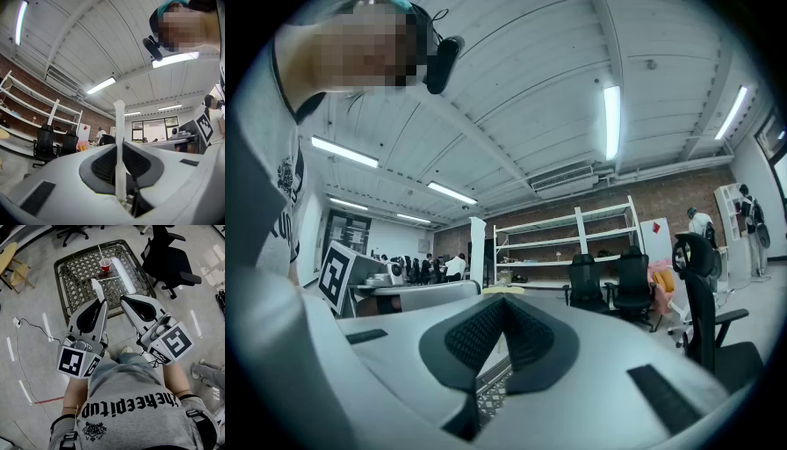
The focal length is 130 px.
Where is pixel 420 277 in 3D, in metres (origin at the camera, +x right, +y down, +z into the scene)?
(-2.665, 1.729, 3.518)

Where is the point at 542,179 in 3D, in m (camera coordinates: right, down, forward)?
(0.697, -0.809, 2.451)

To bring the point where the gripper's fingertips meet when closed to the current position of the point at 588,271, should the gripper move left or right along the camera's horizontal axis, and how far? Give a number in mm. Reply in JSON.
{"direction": "right", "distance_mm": 1118}

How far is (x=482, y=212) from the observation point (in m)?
3.852

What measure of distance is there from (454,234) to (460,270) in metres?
1.717

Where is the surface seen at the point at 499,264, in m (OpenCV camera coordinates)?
(-0.143, 0.895, 2.654)

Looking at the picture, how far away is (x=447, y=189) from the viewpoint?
2.134 meters

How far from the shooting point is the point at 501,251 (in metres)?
3.215

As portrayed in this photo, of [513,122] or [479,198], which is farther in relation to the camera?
[479,198]

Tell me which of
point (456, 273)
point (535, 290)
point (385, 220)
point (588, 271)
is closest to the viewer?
point (588, 271)

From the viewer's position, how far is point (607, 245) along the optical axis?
6.701 feet

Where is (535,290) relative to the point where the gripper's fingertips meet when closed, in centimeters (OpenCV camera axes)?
(63.5, 143.8, 254.0)

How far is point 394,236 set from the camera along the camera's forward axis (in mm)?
3834

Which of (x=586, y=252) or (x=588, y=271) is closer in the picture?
(x=588, y=271)

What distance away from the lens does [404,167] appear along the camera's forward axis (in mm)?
1911

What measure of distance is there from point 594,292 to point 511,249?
2.017m

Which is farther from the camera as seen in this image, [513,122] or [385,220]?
[385,220]

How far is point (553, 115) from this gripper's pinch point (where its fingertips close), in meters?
1.860

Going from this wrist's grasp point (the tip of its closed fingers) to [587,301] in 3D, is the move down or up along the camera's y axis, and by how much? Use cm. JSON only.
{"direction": "down", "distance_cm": 95.6}

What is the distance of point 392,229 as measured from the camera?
149.36 inches

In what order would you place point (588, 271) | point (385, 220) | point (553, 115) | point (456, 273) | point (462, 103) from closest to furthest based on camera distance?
1. point (462, 103)
2. point (553, 115)
3. point (588, 271)
4. point (456, 273)
5. point (385, 220)

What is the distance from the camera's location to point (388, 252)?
3.582 meters

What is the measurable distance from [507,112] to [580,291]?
2.399m

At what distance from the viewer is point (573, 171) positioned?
2079 millimetres

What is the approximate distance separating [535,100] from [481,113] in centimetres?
61.8

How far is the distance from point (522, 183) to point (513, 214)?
43.31 inches

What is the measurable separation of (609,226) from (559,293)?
1.619 meters
